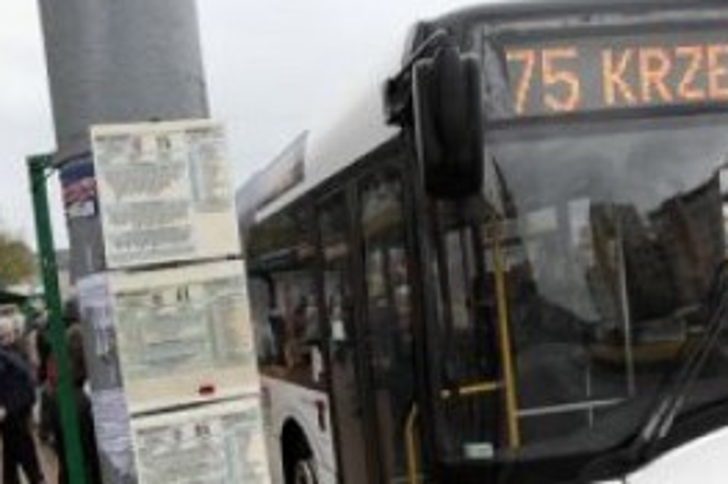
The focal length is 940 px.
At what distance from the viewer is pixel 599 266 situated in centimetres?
407

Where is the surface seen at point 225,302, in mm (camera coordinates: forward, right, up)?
(2232, -334, -147)

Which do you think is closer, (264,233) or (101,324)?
(101,324)

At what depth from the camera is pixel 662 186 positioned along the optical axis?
4.15m

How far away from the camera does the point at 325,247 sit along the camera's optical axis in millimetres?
5931

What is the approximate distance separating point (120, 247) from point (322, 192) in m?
3.72

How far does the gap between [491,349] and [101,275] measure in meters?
2.14

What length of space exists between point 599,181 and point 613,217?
0.52 ft

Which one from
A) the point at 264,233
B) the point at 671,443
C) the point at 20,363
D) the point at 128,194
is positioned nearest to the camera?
the point at 128,194

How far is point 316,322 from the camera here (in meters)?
6.23

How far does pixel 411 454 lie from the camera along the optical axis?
14.7ft

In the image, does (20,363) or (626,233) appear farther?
(20,363)

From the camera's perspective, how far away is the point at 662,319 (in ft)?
13.4

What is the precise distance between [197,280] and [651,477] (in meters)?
2.38

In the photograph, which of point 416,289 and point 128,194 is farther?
point 416,289

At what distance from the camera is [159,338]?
2151 mm

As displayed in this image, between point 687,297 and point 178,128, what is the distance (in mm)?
2654

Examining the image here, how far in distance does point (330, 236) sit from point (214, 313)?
11.8 ft

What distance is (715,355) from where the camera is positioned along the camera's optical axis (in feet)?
13.3

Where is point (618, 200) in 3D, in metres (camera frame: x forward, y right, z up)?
(4.11, 1.02, 0.15)

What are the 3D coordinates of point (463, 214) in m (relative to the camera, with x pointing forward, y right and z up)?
(4.01, 0.39, 0.10)

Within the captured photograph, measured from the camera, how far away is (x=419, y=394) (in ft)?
13.8

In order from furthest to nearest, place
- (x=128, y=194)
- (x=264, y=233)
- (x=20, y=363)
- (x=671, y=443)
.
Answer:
(x=20, y=363)
(x=264, y=233)
(x=671, y=443)
(x=128, y=194)
